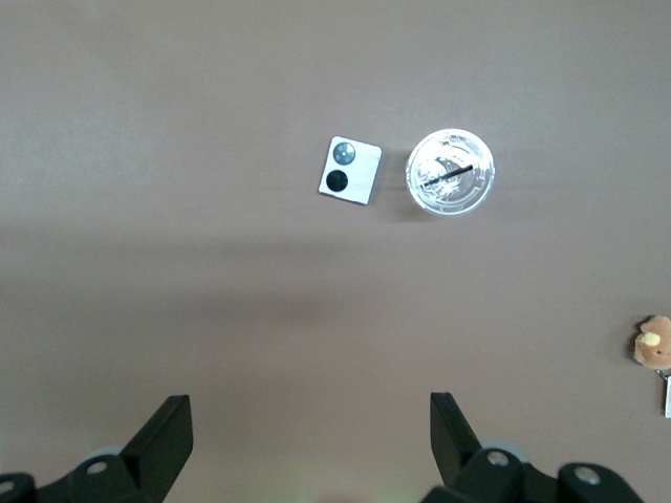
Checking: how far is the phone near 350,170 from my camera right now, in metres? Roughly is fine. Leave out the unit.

0.59

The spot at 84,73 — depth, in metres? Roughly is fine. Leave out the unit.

0.61

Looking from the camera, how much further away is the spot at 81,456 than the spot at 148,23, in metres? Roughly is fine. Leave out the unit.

0.13

